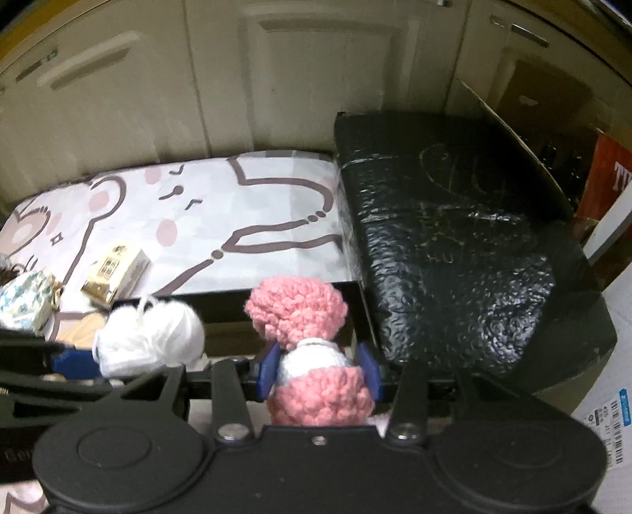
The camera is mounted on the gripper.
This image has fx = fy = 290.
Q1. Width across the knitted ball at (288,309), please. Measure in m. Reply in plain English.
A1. For the knitted ball at (288,309), the width is 0.033 metres.

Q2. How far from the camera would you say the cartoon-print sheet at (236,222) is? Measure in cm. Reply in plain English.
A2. Seen from the camera, the cartoon-print sheet at (236,222) lies at a depth of 33.4 centimetres.

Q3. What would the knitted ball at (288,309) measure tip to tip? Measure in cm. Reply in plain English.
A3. At its longest, the knitted ball at (288,309) measures roughly 4.8 centimetres.

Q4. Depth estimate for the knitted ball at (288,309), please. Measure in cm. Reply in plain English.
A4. The range from the camera to the knitted ball at (288,309) is 14.5 centimetres.

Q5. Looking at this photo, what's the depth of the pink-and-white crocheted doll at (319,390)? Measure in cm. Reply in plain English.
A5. The pink-and-white crocheted doll at (319,390) has a depth from the camera of 10.8 centimetres.

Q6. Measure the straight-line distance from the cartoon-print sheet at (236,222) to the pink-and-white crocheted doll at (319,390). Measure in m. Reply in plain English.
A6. A string stretched from the cartoon-print sheet at (236,222) to the pink-and-white crocheted doll at (319,390) would measure 0.269 metres.

